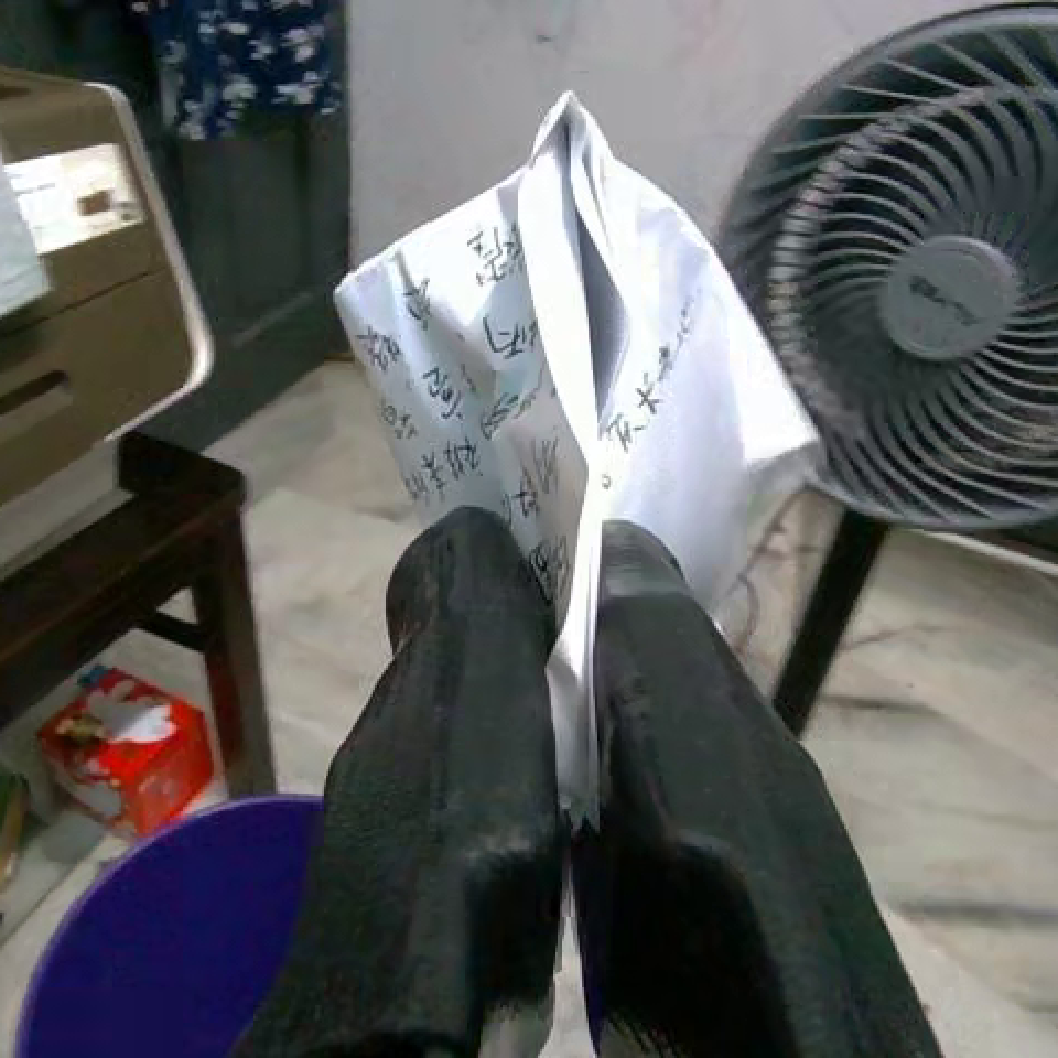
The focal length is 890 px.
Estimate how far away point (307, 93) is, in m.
1.277
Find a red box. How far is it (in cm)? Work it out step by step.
Pixel: (122, 746)
Edge pixels: (83, 805), (181, 697)
Apparent size = √((181 − 83)² + (805 − 697)²) = 146 px
Physical size ≈ 14.1 cm
Distance from the camera = focal length × physical size / apparent size = 890 × 14.1 / 146 = 86.0 cm
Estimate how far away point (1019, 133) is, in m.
0.416
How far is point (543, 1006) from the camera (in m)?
0.066
